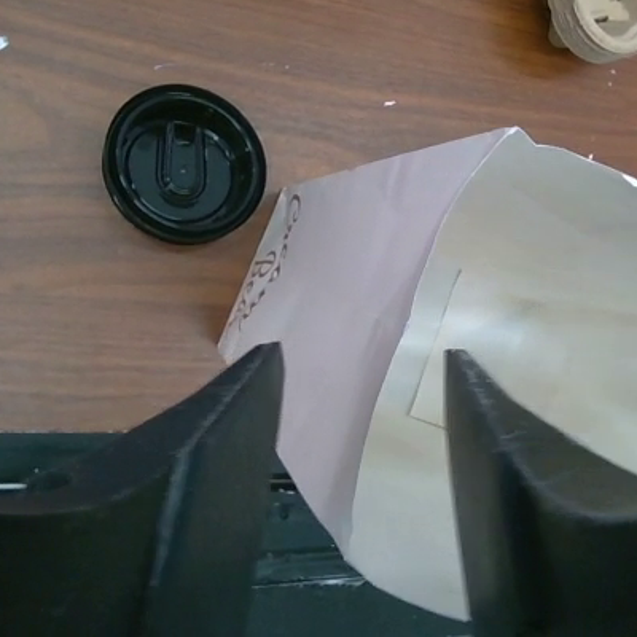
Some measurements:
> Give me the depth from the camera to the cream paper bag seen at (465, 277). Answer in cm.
45.0 centimetres
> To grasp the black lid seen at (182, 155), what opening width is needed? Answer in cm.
8.8 centimetres
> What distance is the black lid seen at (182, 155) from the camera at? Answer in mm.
361 millimetres
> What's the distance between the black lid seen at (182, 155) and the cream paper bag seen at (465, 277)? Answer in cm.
21.0 centimetres
